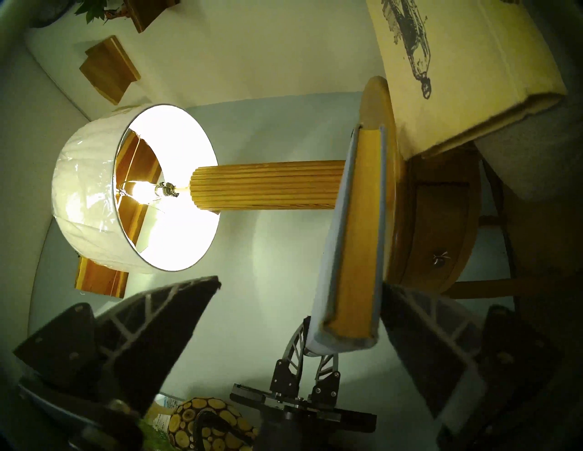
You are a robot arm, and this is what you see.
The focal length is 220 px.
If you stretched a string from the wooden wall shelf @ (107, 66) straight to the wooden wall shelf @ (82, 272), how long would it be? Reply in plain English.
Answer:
The actual distance between the wooden wall shelf @ (107, 66) and the wooden wall shelf @ (82, 272) is close to 102.7 cm.
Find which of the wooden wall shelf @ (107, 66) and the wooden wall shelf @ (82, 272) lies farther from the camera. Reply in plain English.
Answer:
Of the wooden wall shelf @ (107, 66) and the wooden wall shelf @ (82, 272), the more remote from the camera is the wooden wall shelf @ (107, 66).
